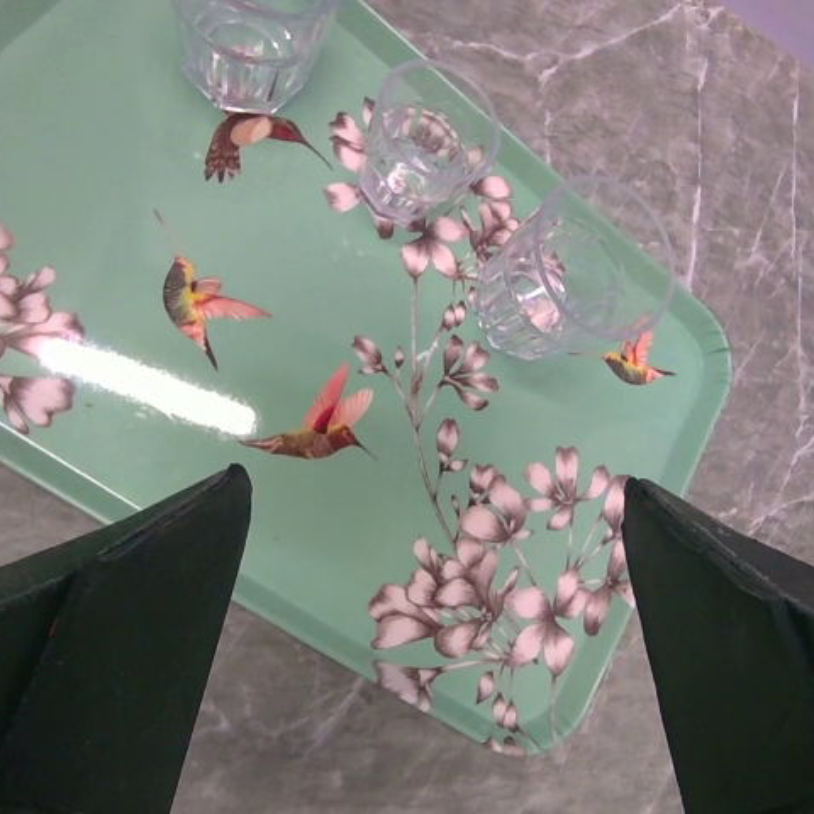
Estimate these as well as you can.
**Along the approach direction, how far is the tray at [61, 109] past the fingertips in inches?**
9.1 inches.

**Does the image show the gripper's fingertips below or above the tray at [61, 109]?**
Below.

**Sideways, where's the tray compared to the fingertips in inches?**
Left 7.5 inches.

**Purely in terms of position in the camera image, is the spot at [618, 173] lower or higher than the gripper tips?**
Higher.

